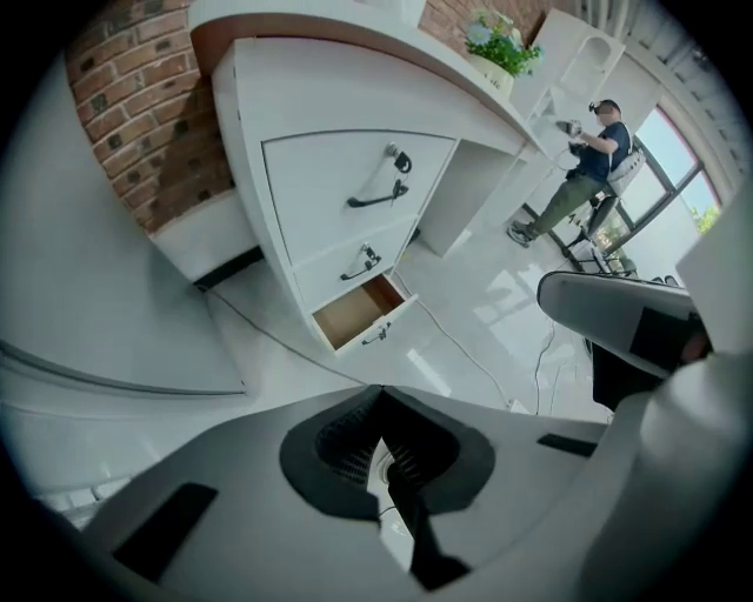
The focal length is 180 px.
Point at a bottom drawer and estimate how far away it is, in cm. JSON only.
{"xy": [359, 319], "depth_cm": 63.7}
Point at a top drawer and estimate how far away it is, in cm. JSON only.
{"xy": [314, 172], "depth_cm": 15.4}
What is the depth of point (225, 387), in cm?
40.7
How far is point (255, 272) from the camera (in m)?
0.718
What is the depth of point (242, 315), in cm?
62.6
